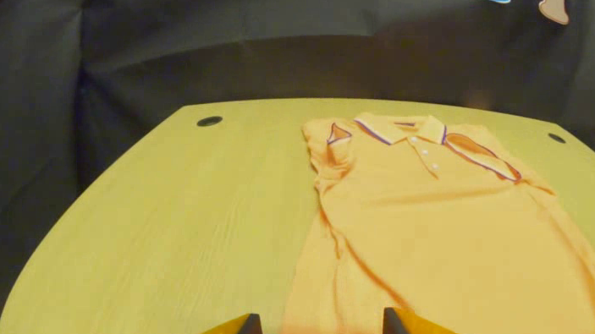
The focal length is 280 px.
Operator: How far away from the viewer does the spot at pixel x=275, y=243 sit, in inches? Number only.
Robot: 10.6
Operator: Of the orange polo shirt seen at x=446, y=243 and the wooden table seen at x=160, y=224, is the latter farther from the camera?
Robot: yep
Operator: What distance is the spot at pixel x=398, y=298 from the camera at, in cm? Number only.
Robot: 19.4
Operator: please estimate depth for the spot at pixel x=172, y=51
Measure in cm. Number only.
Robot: 65.4
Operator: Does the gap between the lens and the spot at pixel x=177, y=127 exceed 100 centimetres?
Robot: nope
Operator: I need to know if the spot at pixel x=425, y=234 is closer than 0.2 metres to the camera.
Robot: nope
